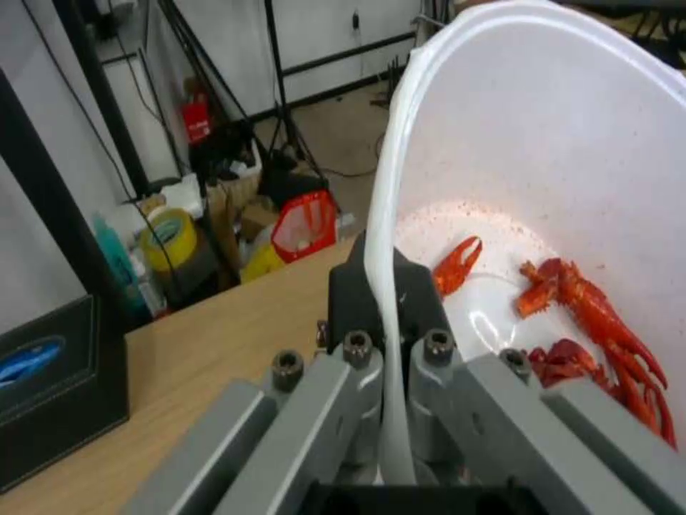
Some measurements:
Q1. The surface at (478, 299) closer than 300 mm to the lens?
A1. yes

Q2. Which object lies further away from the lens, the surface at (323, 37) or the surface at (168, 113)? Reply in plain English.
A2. The surface at (323, 37) sits farther back.

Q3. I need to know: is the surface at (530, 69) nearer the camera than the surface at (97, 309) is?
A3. yes

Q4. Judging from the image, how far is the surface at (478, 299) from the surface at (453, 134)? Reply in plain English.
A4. Looks like 77 mm.

